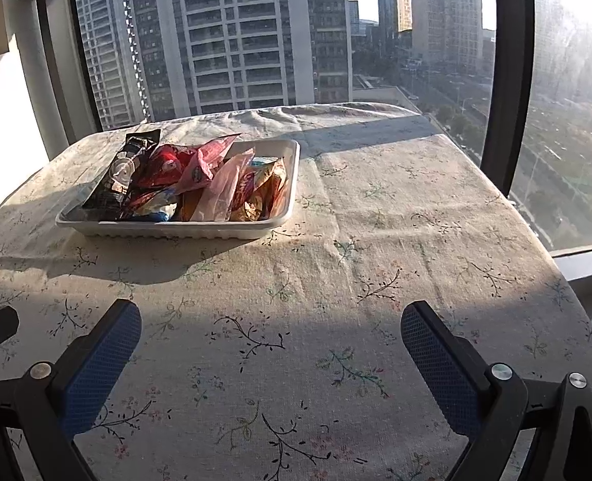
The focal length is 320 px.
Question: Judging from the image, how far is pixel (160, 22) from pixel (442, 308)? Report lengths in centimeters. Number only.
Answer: 79.7

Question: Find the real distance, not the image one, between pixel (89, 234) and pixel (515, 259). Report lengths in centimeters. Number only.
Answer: 45.0

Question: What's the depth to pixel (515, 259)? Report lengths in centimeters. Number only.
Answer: 25.3

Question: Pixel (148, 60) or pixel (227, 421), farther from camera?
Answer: pixel (148, 60)

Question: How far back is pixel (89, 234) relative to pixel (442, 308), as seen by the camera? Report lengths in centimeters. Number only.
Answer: 8.6

